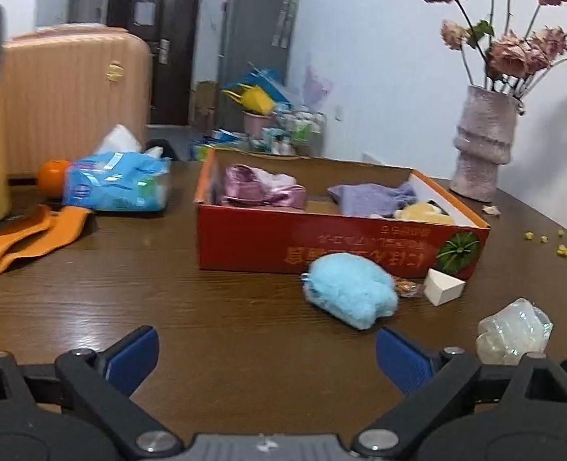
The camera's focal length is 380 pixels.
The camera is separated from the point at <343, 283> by 0.32 metres.
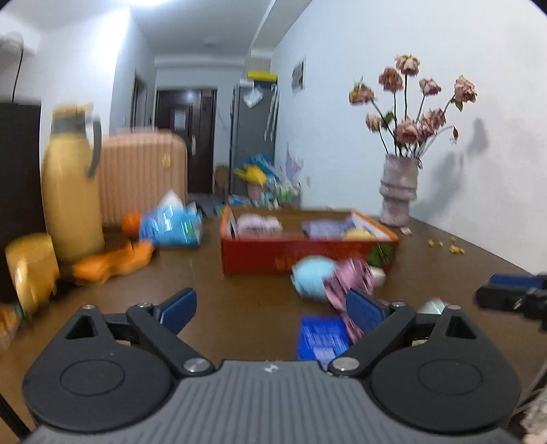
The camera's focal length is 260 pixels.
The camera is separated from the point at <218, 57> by 3.78 metres.
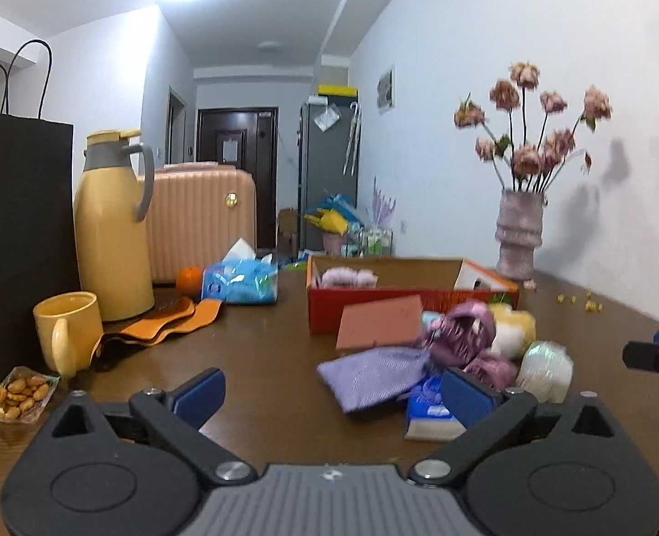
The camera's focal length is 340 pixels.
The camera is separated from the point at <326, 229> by 2.98 metres.
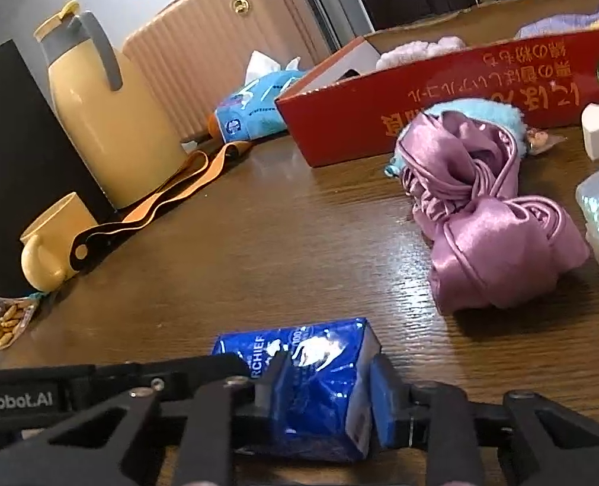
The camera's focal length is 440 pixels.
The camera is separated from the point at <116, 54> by 0.52 metres.
